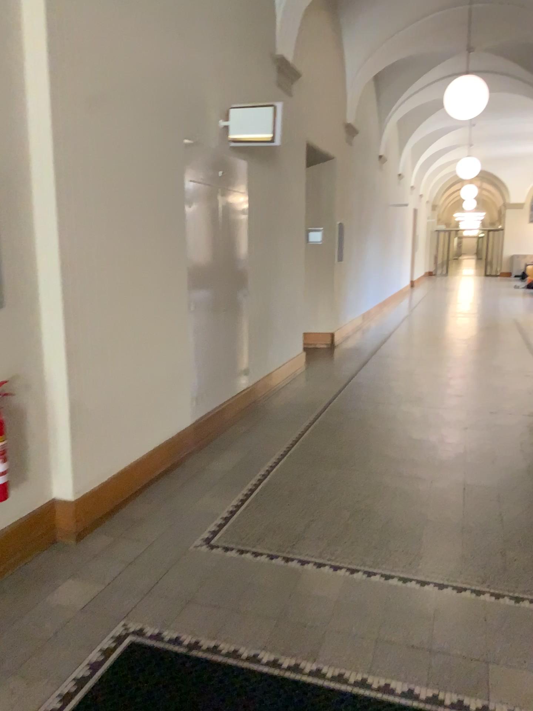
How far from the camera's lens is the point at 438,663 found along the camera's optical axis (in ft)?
7.10

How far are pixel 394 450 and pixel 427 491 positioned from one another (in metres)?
0.77

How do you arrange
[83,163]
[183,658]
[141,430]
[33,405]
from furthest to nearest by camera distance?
[141,430] > [83,163] > [33,405] > [183,658]

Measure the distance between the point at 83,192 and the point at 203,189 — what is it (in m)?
1.41

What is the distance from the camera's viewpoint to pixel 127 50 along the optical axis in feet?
10.7

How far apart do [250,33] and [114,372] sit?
3.24 meters

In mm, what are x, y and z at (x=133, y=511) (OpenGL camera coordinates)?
(-757, -936, -3404)

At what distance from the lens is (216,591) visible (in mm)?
2604

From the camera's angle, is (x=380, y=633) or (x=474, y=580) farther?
(x=474, y=580)

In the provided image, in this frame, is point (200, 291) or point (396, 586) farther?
point (200, 291)

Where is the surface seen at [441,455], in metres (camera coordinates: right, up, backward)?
(1.28, -0.78, -4.30)

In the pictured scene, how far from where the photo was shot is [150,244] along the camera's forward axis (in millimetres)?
3662

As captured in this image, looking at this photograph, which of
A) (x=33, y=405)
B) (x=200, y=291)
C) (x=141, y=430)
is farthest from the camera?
(x=200, y=291)

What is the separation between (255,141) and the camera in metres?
4.49

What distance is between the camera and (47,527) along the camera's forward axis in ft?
9.86

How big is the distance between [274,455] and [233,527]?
1.15 m

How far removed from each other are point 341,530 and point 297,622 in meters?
0.84

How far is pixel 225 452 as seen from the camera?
14.4 feet

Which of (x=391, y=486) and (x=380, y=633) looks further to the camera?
(x=391, y=486)

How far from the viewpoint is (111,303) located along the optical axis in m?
3.32

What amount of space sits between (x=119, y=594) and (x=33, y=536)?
24.0 inches

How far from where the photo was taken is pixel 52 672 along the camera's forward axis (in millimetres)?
2119

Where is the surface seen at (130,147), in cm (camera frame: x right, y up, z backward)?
(-77, 114, -339)
